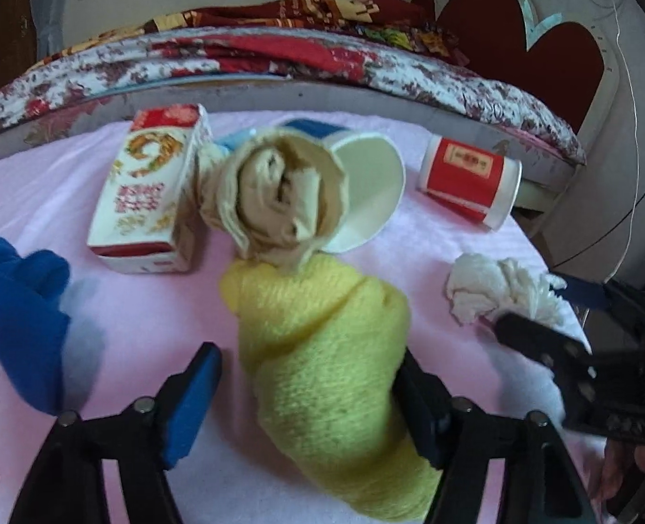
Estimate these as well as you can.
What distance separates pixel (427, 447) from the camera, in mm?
I'd say 66 mm.

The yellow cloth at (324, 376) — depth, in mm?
78 mm.

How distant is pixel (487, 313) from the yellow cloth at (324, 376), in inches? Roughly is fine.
Around 5 in, point to point.

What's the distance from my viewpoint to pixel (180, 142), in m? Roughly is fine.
About 0.15 m from the camera.

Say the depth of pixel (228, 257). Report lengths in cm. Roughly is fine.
I'd estimate 16 cm.

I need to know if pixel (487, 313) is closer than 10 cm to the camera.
no

